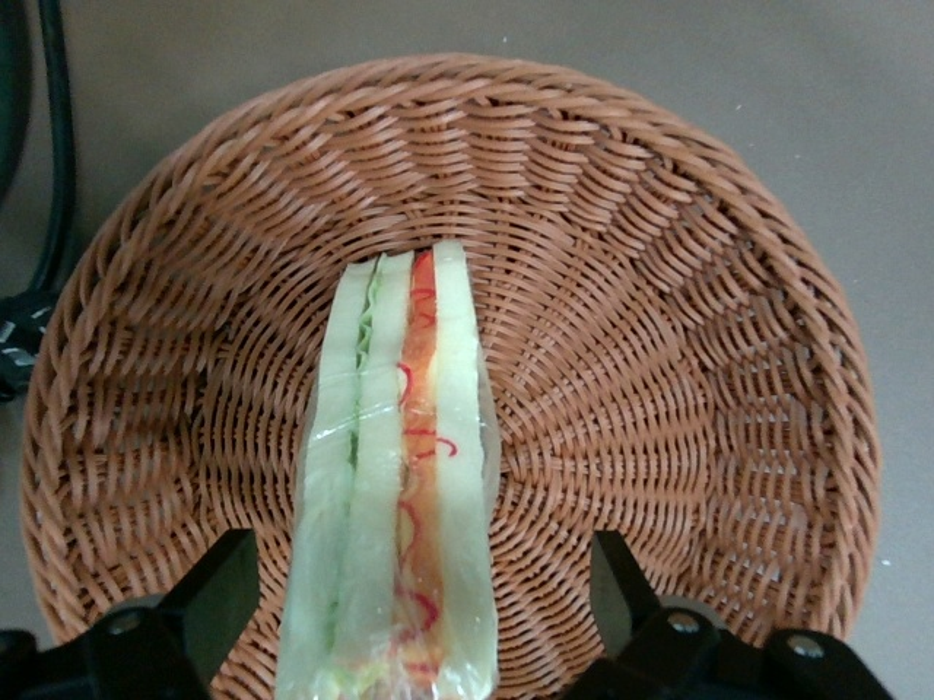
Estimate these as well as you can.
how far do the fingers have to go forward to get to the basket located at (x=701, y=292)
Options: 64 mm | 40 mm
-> 64 mm
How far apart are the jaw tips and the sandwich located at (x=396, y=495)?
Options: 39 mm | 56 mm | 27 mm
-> 27 mm
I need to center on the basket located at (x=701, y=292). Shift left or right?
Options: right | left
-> right
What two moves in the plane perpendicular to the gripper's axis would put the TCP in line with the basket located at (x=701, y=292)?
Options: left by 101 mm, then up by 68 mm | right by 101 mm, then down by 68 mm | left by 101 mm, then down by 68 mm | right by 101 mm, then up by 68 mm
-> right by 101 mm, then up by 68 mm
